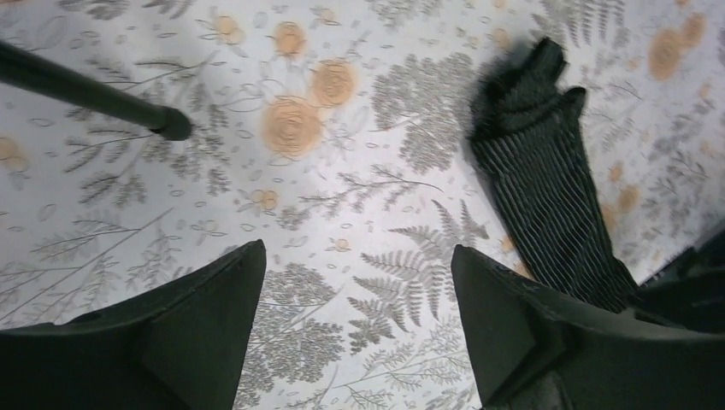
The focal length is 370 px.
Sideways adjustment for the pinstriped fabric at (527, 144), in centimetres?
Right: 13.0 centimetres
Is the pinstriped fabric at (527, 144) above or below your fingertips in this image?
Above
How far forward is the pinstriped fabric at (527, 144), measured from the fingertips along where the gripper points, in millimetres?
142 millimetres
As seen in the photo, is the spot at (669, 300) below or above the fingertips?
Below
